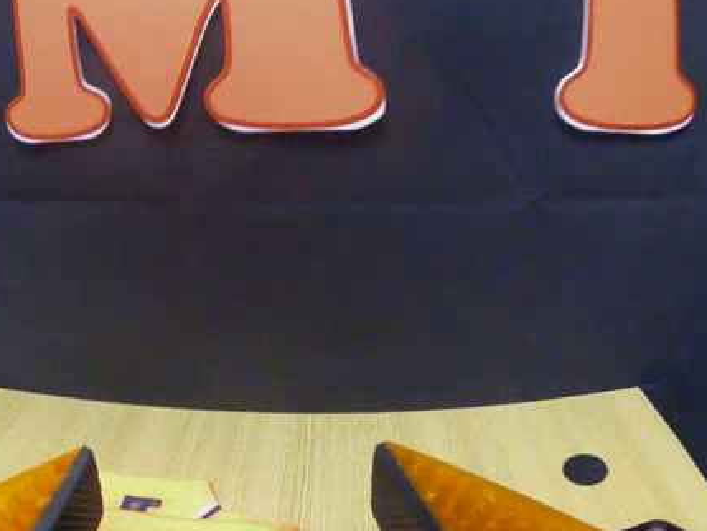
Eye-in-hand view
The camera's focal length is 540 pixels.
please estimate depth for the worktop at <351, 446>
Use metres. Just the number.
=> 0.578
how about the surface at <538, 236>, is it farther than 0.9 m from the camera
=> Nope.
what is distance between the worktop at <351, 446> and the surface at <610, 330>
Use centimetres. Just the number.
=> 33.6
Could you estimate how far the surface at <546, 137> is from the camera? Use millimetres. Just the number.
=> 448
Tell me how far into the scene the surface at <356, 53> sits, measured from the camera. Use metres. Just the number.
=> 0.405
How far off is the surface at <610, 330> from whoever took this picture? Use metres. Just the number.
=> 0.576
